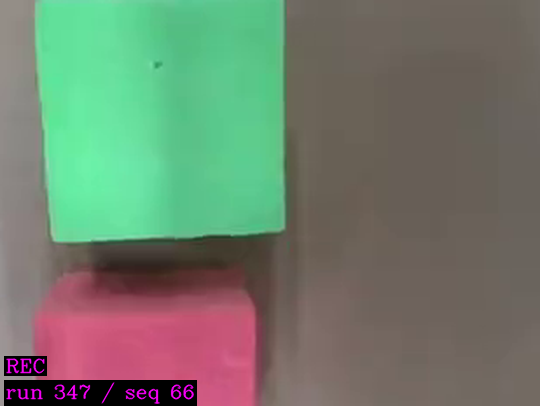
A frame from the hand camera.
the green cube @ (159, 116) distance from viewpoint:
16.7 centimeters
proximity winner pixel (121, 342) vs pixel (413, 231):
pixel (121, 342)
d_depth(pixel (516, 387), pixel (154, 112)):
8.5 centimeters
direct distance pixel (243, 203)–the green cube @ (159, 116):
3.0 centimeters
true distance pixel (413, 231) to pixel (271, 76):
9.3 centimeters
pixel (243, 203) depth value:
17.3 centimeters
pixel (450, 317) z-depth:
24.5 centimeters
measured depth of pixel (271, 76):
17.1 centimeters
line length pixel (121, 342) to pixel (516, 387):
15.2 centimeters
